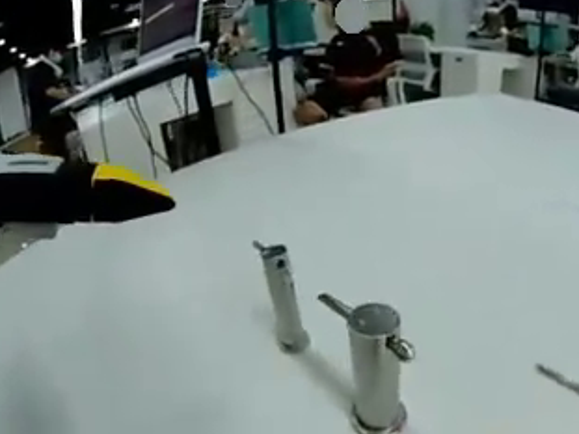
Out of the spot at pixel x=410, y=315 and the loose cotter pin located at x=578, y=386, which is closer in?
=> The loose cotter pin located at x=578, y=386.
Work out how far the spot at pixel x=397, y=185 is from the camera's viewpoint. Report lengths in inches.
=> 16.0 in.
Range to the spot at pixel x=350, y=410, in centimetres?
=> 17.1 cm.
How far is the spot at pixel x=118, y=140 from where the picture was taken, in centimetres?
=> 180.3 cm.
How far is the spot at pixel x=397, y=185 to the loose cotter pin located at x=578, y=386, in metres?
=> 0.284 m.
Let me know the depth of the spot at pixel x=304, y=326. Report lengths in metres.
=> 0.232 m.
